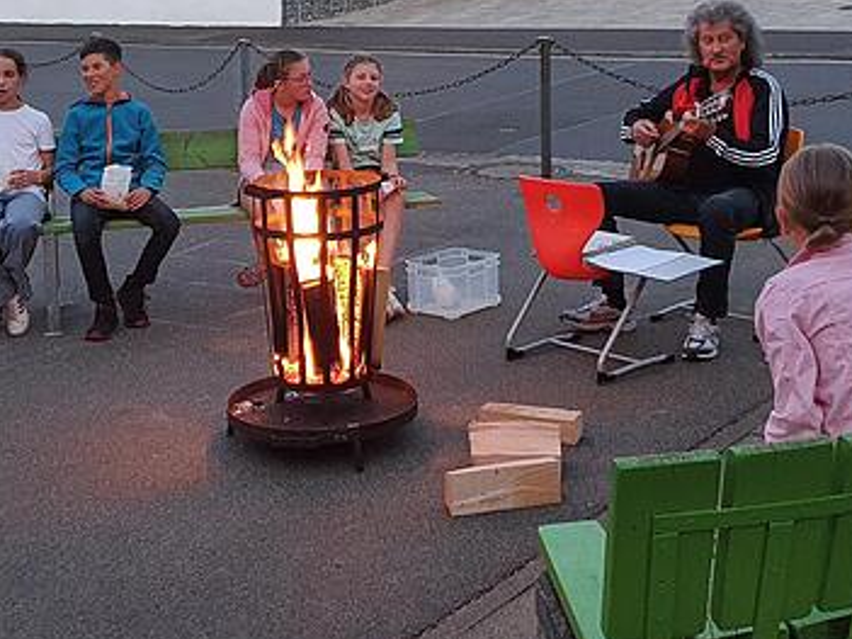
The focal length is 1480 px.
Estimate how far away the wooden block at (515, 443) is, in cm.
520.3
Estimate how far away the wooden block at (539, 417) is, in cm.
541.4
